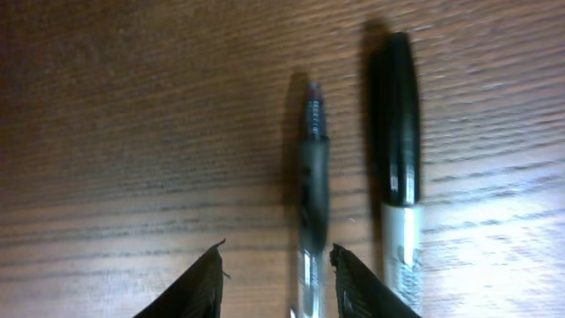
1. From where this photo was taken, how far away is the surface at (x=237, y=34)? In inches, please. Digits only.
3.7
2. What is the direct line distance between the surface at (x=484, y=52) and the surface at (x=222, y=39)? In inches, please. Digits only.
3.3
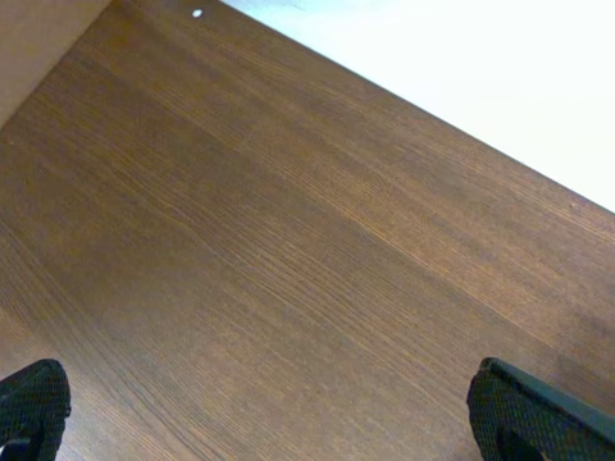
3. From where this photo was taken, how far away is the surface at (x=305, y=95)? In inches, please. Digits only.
18.5
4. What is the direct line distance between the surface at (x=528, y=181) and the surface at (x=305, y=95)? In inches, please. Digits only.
9.9
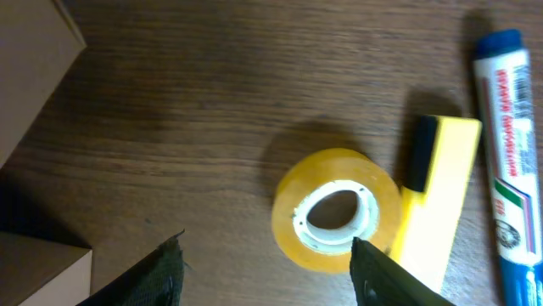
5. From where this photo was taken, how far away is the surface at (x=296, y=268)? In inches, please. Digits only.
5.8
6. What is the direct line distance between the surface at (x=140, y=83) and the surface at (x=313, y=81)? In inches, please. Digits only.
3.3
